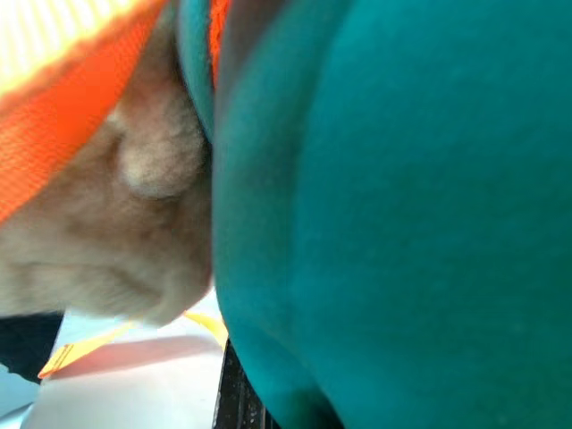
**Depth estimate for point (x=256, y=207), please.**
62 mm

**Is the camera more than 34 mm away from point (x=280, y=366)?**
yes

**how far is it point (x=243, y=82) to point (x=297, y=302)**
40 mm

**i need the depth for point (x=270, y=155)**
61 mm

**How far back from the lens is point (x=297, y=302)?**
63 mm

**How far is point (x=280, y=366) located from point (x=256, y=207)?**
31 mm

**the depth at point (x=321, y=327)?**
62 mm

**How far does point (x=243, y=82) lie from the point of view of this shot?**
62 mm

